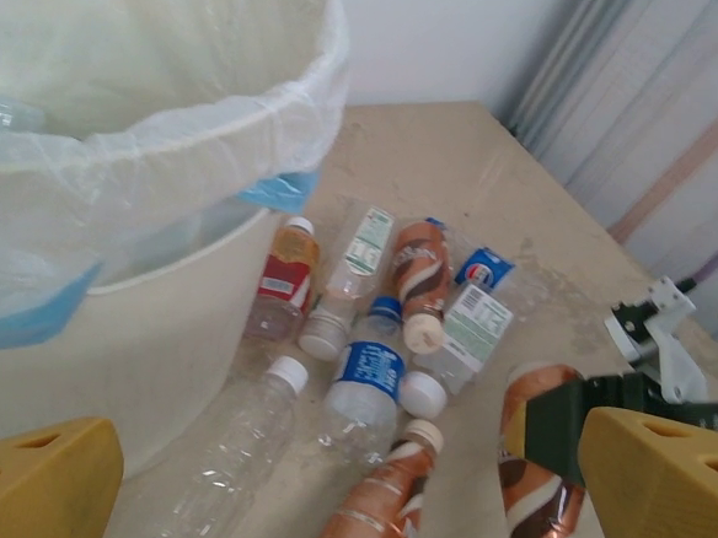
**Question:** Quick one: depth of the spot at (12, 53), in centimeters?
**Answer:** Approximately 29.2 centimeters.

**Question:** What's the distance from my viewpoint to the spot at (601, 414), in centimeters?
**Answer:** 8.8 centimeters from the camera.

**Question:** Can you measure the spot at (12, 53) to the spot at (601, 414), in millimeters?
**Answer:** roughly 373 millimeters

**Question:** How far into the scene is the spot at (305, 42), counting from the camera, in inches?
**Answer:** It's roughly 9.1 inches from the lens.

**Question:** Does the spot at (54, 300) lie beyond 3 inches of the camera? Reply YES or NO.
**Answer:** YES.

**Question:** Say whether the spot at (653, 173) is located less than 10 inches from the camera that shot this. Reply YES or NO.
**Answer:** NO.

